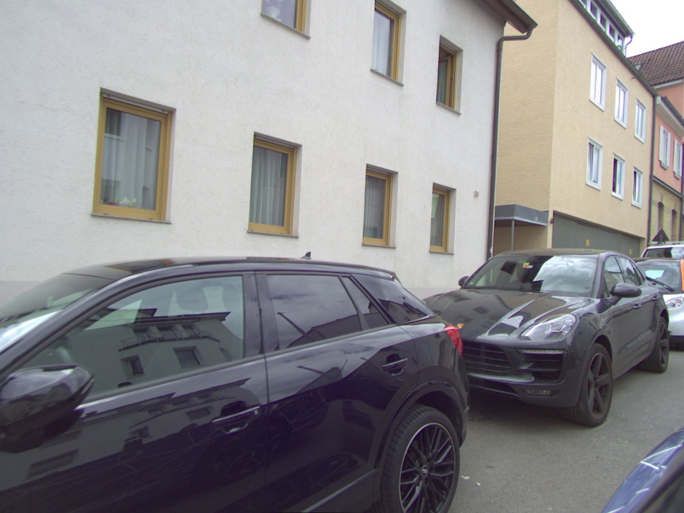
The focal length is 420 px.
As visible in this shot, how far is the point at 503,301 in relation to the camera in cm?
434

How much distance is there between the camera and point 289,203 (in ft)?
21.0

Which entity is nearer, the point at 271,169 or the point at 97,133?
the point at 97,133

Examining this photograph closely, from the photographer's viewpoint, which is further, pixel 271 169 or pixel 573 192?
pixel 573 192

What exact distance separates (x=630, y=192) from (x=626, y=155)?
1452mm

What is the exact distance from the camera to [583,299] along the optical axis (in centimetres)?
436

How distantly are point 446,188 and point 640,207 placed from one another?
14.1 metres

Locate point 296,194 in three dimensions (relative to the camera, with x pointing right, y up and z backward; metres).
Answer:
(-0.71, 0.90, -6.39)

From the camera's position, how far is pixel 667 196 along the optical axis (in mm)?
21890

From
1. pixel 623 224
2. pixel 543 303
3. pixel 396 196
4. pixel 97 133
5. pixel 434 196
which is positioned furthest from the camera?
pixel 623 224

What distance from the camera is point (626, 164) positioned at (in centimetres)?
1740

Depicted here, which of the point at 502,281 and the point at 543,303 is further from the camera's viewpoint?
the point at 502,281

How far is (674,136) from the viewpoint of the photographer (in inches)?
873

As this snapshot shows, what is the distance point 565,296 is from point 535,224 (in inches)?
375

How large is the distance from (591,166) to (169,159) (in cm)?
1554

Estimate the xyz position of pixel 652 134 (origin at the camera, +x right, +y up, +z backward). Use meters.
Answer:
(13.65, 5.22, -19.71)

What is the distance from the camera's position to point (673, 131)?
2211 cm

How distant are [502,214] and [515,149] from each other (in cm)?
316

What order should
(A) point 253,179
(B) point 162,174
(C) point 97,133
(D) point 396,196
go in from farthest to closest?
(D) point 396,196 > (A) point 253,179 > (B) point 162,174 > (C) point 97,133

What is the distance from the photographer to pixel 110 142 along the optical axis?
471 cm

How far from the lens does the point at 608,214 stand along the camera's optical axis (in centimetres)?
1611

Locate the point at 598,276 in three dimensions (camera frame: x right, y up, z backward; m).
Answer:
(2.77, -0.21, -4.82)

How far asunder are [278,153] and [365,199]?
1.99 meters
